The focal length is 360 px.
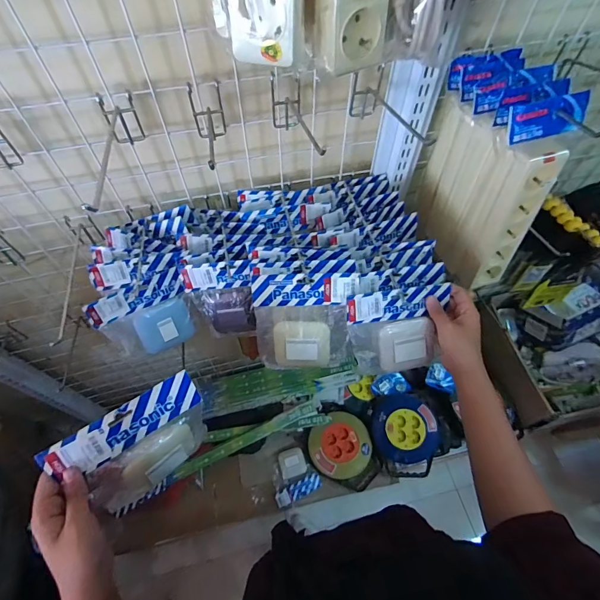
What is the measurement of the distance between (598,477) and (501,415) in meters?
1.426

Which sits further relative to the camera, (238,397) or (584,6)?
(238,397)

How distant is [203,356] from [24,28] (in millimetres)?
918

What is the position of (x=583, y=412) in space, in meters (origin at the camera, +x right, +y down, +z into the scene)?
(0.888, 0.353, 1.135)

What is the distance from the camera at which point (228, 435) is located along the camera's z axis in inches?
47.01

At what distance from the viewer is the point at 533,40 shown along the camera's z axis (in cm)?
52.5

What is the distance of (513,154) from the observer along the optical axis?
0.428m

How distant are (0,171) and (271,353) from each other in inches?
18.08

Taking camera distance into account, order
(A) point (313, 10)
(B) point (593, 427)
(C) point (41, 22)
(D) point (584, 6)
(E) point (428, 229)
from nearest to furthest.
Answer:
(A) point (313, 10)
(C) point (41, 22)
(D) point (584, 6)
(E) point (428, 229)
(B) point (593, 427)

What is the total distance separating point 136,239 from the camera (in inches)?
23.41

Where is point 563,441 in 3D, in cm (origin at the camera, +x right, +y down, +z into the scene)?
(103.9, 55.9, 142.7)

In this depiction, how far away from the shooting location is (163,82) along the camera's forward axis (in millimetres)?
471

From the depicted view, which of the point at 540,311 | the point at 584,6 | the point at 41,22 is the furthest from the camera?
the point at 540,311

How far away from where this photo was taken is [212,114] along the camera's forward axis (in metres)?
0.495

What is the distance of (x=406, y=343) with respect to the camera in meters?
0.508

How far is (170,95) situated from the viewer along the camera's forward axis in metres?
0.485

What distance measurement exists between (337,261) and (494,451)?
0.988 ft

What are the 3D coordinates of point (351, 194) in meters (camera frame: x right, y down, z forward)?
(0.090, -0.182, 0.624)

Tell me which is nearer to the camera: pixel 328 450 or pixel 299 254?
pixel 299 254

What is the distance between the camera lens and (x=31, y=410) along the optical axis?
46.80 inches

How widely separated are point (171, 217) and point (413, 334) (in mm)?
423

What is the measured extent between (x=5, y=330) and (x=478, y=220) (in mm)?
943

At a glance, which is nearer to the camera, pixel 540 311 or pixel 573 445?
pixel 540 311
